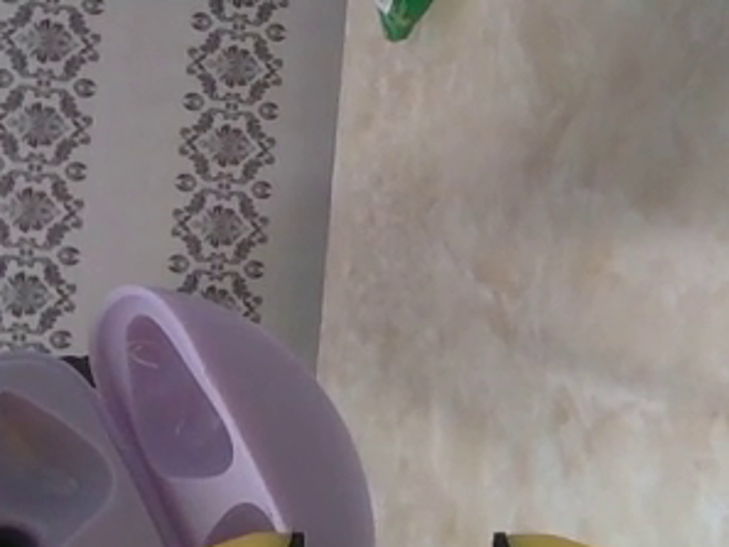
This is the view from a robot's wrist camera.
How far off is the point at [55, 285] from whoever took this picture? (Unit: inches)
Looks like 27.2 inches.
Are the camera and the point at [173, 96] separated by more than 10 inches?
Yes.
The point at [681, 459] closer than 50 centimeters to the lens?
Yes.
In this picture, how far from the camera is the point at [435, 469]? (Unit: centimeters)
44.4 centimeters from the camera.
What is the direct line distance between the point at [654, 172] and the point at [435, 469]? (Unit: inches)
Around 8.1 inches, point to point.
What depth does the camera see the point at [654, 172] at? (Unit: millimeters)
Somewhere near 283 millimeters.
